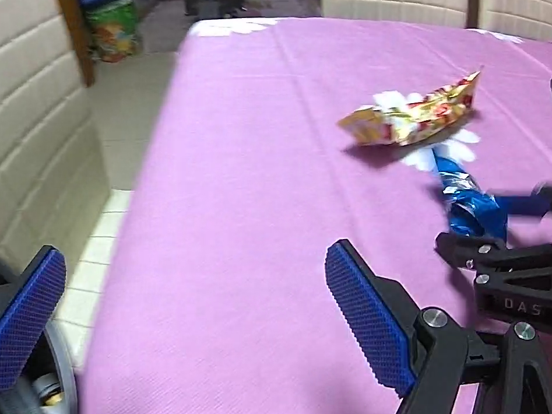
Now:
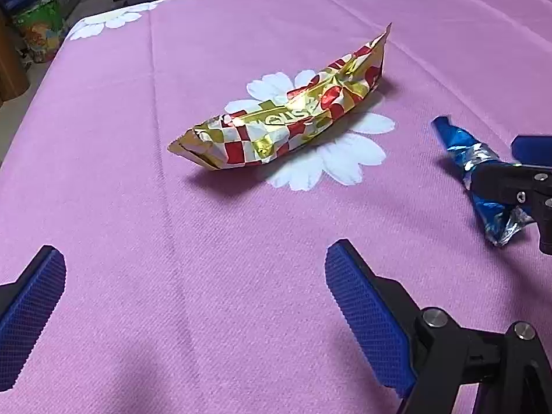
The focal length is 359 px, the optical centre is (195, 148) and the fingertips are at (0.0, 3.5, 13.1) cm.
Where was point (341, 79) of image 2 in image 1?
[447, 99]
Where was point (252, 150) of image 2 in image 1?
[395, 134]
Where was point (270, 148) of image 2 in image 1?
[406, 135]
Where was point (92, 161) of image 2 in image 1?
[260, 129]
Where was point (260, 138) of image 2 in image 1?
[399, 127]
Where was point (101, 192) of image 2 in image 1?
[275, 152]
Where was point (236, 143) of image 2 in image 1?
[389, 125]
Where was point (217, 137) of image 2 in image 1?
[382, 119]
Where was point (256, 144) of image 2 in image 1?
[396, 131]
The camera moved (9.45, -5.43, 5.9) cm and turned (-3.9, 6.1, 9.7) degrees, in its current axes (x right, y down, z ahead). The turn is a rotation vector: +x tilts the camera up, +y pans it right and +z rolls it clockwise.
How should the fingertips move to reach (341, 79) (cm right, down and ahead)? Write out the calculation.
Match in image 1: (447, 99)
Lens distortion: too large to triangulate
Depth by eye ~ 23.9 cm
Right of the camera ~ 10.4 cm
Down from the camera ~ -5.0 cm
Offset = (right, down, depth) - fingertips = (10.4, -5.0, 23.9) - (0.0, 3.5, 13.1) = (10.4, -8.5, 10.8) cm
Would the fingertips close on that exact spot? no
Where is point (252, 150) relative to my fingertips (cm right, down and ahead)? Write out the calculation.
Match in image 1: (395, 134)
Lens distortion: too large to triangulate
Depth by eye ~ 20.9 cm
Right of the camera = (x - centre x) * depth / focal length = (252 - 195) * 20.9 / 359 = 3.3 cm
Down from the camera = (y - centre y) * depth / focal length = (150 - 148) * 20.9 / 359 = 0.1 cm
Offset = (right, down, depth) - fingertips = (3.3, 0.1, 20.9) - (0.0, 3.5, 13.1) = (3.3, -3.4, 7.8) cm
Would the fingertips close on that exact spot? no
